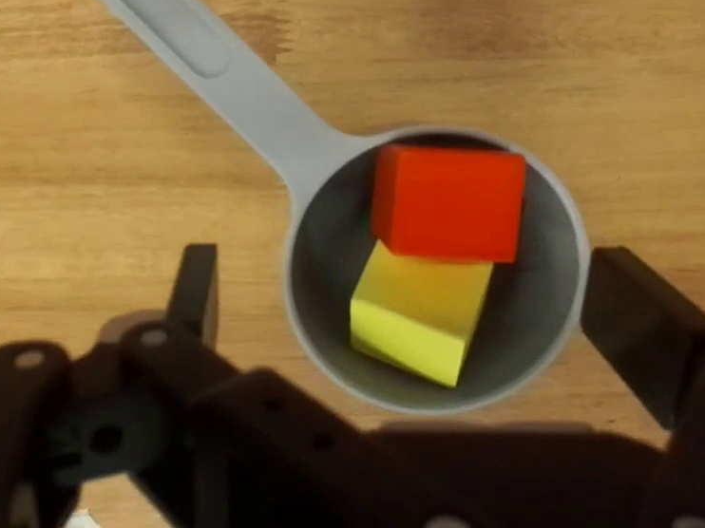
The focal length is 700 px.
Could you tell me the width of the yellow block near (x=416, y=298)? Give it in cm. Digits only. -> 3.4
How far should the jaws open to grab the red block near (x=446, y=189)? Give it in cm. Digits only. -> 4.0
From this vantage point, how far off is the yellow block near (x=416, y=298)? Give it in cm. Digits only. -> 19.6
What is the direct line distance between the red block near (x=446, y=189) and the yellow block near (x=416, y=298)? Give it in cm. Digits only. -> 3.2
